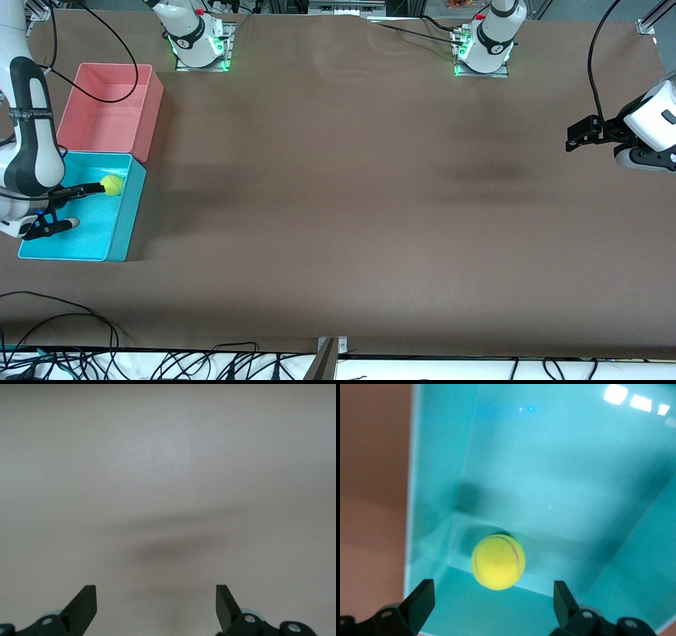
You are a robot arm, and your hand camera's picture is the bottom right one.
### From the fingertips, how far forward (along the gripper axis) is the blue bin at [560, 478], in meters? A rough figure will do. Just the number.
0.07

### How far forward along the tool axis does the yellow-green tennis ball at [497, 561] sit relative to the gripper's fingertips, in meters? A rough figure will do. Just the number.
0.06

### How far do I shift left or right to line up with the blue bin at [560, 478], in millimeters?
right 68

